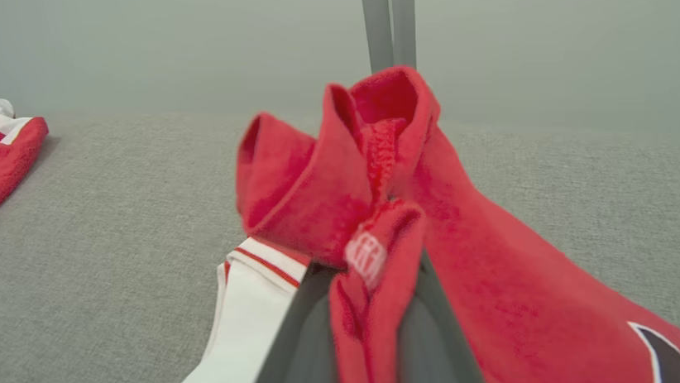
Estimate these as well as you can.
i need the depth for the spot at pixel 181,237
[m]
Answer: Around 0.287 meters
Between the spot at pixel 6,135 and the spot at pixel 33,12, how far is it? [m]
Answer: Around 0.518 meters
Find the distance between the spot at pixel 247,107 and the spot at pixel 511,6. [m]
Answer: Around 0.498 meters
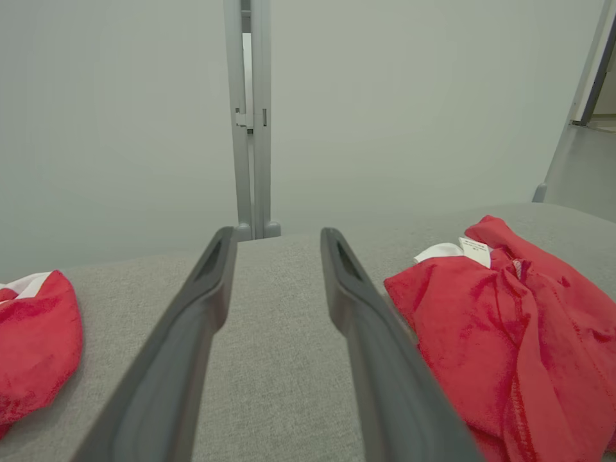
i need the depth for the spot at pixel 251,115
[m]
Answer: Around 0.638 meters
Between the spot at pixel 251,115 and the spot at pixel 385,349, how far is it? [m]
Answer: Around 0.640 meters
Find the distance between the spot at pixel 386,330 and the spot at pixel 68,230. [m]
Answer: Around 0.730 meters
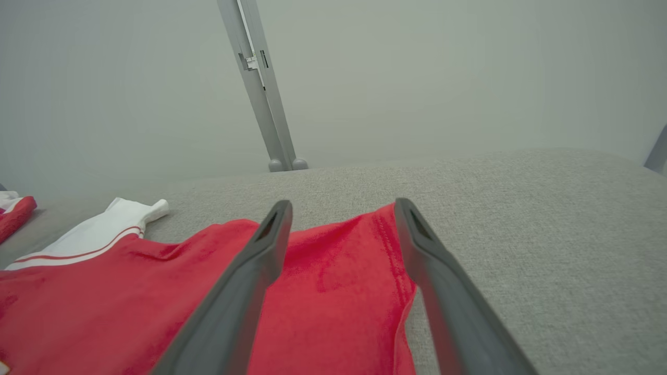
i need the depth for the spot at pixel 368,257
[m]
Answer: Around 0.184 meters
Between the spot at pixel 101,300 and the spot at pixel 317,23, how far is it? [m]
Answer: Around 0.550 meters
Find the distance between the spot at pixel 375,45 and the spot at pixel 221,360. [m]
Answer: Around 0.591 meters
